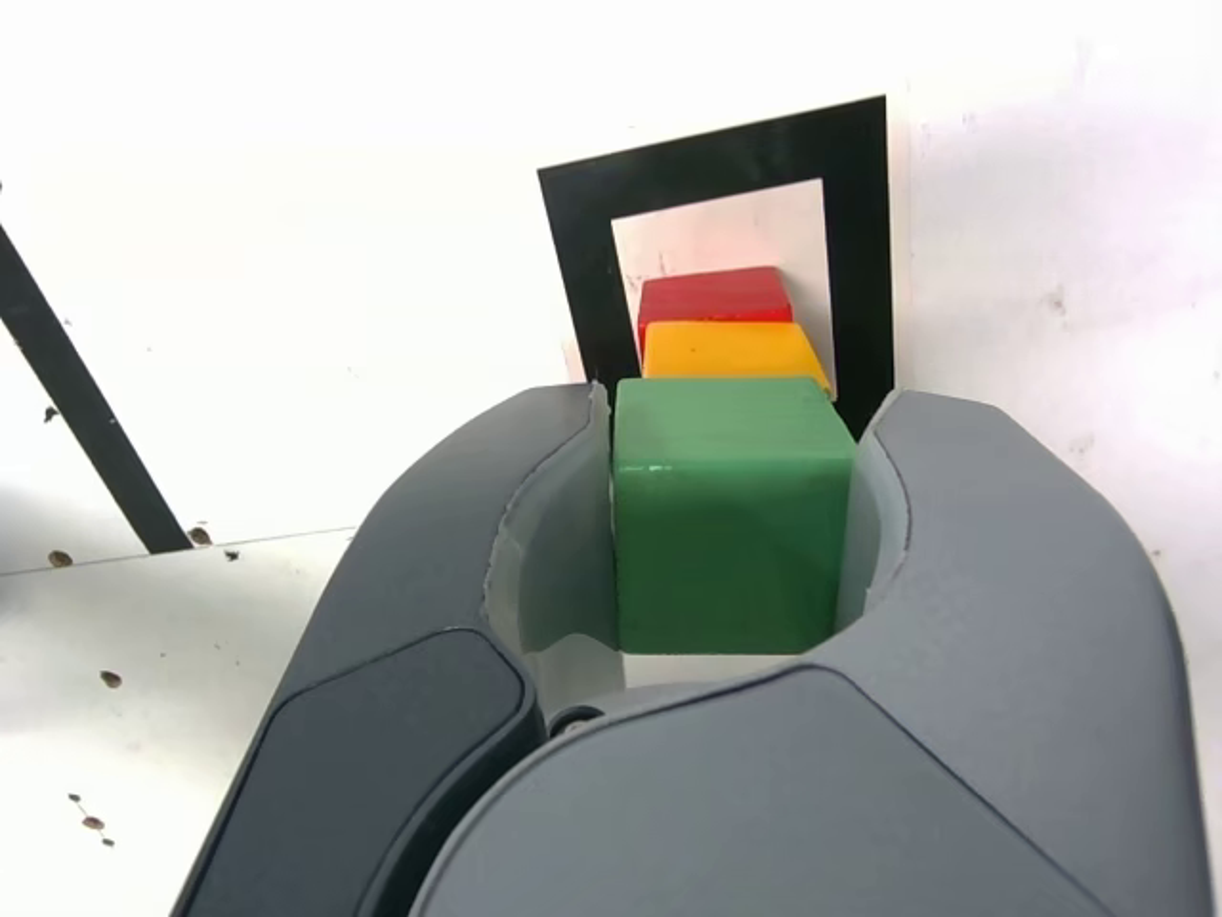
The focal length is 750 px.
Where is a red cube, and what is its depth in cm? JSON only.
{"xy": [749, 295], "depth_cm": 20.3}
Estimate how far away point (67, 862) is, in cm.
40.8
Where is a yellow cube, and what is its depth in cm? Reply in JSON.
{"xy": [684, 348], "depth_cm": 17.6}
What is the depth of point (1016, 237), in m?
0.21
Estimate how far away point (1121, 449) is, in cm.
24.3
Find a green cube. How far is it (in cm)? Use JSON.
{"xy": [732, 469], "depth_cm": 11.0}
